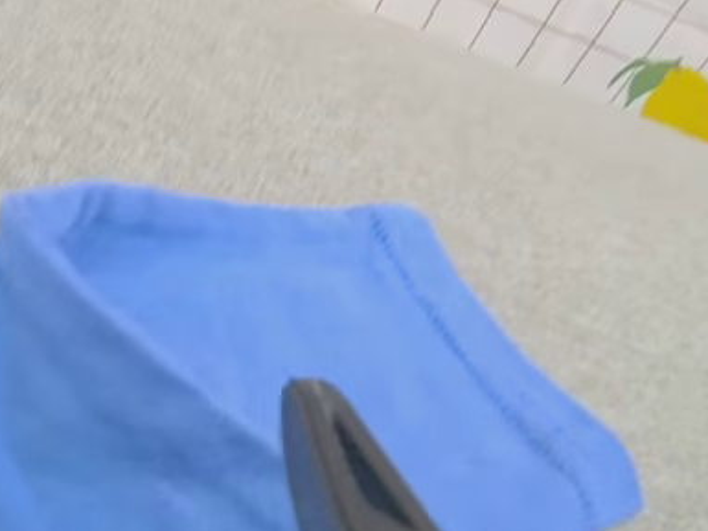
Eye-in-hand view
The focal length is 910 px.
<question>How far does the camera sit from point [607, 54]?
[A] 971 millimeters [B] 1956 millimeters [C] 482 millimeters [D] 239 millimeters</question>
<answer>[A] 971 millimeters</answer>
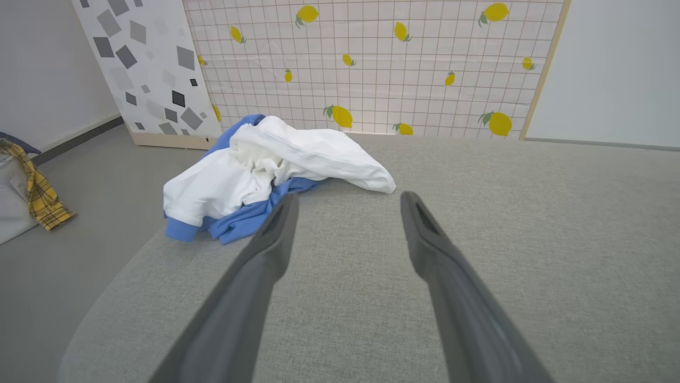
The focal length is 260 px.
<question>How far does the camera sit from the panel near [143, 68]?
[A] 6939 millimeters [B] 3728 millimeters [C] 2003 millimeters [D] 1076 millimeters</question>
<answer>[D] 1076 millimeters</answer>
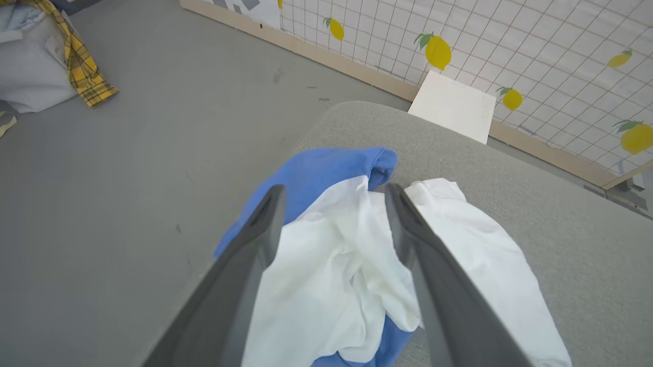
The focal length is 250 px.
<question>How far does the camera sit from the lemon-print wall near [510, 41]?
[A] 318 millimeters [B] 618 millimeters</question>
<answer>[B] 618 millimeters</answer>
